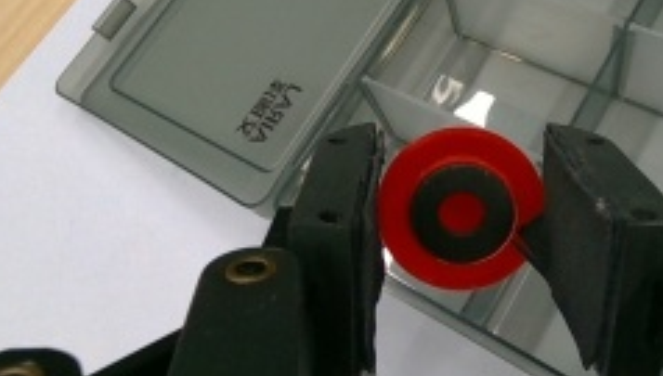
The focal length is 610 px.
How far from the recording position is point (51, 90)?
29.0 cm

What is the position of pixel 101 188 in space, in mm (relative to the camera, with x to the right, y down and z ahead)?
(-91, 0, 260)

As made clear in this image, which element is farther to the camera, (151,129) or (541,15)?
(151,129)

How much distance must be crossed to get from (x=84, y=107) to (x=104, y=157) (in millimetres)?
28

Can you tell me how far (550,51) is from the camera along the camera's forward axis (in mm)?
199

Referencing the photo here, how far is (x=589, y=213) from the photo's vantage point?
0.074 meters

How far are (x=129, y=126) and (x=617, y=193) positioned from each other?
0.739ft

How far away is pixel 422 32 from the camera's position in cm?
23.2

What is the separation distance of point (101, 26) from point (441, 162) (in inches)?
8.99

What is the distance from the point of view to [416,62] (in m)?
0.228

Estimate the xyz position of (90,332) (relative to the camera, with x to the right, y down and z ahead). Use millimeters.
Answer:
(-87, 53, 237)

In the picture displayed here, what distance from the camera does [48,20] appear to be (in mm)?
341

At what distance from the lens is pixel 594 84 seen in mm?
161

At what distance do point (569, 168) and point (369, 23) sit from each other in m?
0.171

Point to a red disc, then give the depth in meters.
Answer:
[458, 213], 0.093 meters

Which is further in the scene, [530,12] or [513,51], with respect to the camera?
[513,51]

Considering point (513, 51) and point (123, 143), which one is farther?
point (123, 143)

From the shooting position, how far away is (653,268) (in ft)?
0.223
